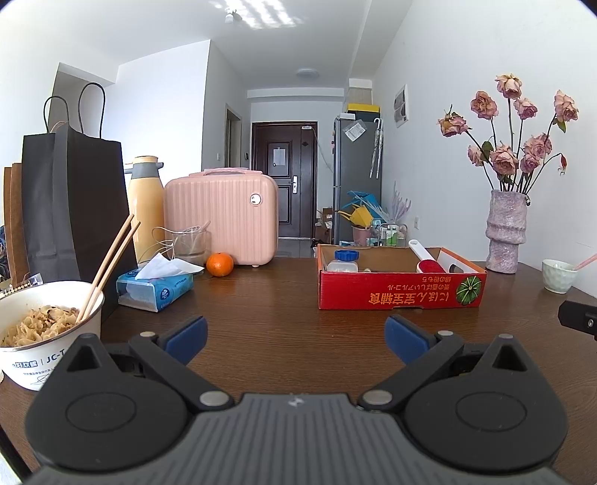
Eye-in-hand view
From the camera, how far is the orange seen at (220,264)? 63.3 cm.
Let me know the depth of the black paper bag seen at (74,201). 32.3 cm.
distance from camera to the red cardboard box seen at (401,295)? 46.4 cm.
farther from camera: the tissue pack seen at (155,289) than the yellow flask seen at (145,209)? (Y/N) N.
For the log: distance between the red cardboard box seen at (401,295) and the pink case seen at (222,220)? 46.1 cm.
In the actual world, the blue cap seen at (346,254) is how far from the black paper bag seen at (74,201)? 53.2 cm.
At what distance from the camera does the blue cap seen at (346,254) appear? 59.6 cm.
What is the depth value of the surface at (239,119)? 406.7 cm.
